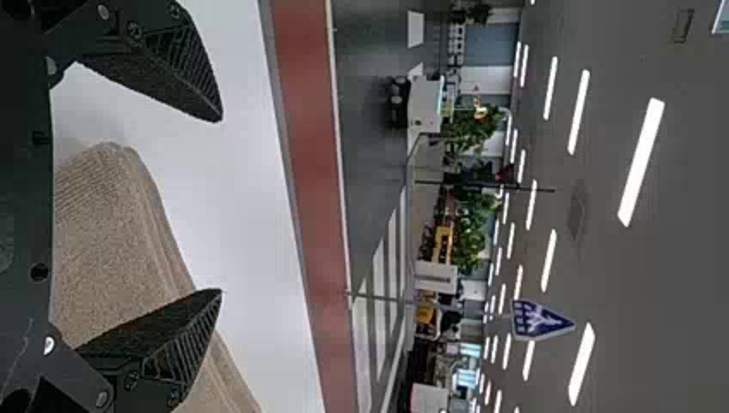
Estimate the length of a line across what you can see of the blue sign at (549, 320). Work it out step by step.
Physical size ~ 47.0 cm
Edge pixels: (513, 320), (571, 320)
Size in pixels = 571 - 513 = 58 px
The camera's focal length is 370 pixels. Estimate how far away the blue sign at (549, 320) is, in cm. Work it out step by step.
Depth = focal length * physical size / size in pixels = 370 * 47.0 / 58 = 299.8 cm
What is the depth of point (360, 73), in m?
3.672
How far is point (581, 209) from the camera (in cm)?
532.0
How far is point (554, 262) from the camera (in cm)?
651.5
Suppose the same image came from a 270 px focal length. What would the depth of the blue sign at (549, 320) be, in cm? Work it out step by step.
Depth = focal length * physical size / size in pixels = 270 * 47.0 / 58 = 218.8 cm
